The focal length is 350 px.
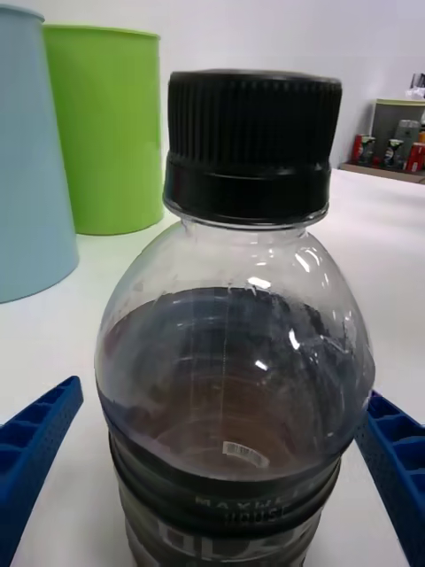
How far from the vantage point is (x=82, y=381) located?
0.24 m

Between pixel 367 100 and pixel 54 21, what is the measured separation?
49.78 inches

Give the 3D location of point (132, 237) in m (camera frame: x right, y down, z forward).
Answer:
(-0.102, -0.061, 0.448)

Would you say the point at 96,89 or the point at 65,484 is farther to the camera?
the point at 96,89

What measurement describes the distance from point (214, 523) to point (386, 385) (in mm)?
205

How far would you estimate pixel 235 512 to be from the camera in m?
0.07

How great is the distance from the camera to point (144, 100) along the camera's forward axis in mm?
399

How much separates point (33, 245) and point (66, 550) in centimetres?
24.2

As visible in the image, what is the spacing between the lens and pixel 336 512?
0.17m

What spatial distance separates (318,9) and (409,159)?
0.78 metres

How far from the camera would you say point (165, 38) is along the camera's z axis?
1.884ft

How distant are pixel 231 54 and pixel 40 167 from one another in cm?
58.0

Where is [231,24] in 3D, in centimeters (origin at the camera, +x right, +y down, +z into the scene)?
(4.0, -50.9, 67.3)

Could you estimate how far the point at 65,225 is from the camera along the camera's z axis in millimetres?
345

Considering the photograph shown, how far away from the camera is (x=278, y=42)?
0.81 meters

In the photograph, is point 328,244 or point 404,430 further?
point 328,244

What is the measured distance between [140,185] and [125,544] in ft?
1.24

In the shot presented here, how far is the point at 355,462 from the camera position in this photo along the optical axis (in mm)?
192

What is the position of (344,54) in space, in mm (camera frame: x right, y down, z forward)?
(416, -719, 1074)

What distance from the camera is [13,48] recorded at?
0.25 m

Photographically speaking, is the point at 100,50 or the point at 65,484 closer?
the point at 65,484

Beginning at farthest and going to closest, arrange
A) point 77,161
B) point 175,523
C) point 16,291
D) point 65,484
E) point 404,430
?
point 77,161 → point 16,291 → point 65,484 → point 404,430 → point 175,523

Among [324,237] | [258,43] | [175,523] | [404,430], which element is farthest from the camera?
[258,43]
